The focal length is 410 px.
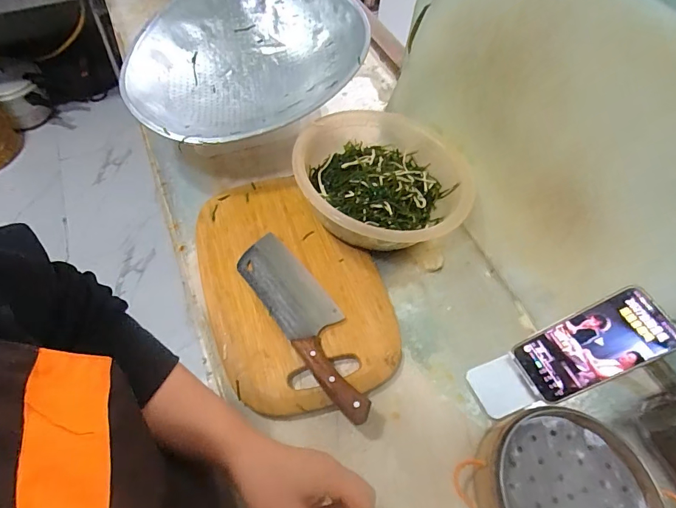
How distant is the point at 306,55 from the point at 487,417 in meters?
0.66

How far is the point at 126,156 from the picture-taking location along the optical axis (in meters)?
1.55

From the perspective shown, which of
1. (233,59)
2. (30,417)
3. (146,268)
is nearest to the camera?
(30,417)

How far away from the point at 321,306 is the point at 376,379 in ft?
0.38

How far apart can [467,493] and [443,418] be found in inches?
3.14

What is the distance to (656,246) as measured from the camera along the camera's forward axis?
0.46m

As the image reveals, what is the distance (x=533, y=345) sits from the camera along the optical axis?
497mm

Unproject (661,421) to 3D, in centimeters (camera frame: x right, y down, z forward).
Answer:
(35.7, 18.7, 49.9)

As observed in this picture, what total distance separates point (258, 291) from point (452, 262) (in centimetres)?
29.5

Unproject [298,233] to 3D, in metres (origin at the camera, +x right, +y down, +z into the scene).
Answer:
(-0.061, -0.030, 0.619)

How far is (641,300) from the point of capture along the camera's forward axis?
458 millimetres

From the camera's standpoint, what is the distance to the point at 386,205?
2.018ft

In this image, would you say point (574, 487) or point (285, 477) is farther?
point (574, 487)

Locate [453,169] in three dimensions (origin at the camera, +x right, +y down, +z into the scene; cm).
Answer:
(17.5, -13.0, 65.7)

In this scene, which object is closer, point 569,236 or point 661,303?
point 661,303

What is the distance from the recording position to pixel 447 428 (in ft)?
1.68

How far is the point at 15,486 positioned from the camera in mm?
170

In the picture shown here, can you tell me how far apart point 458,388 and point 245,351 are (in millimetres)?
274

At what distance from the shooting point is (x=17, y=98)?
1622mm

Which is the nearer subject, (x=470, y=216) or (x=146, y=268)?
(x=470, y=216)

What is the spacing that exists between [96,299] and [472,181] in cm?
52.2

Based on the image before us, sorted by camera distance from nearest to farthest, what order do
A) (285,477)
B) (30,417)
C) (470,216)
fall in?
(30,417) → (285,477) → (470,216)

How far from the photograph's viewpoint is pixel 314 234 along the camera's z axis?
62.4cm
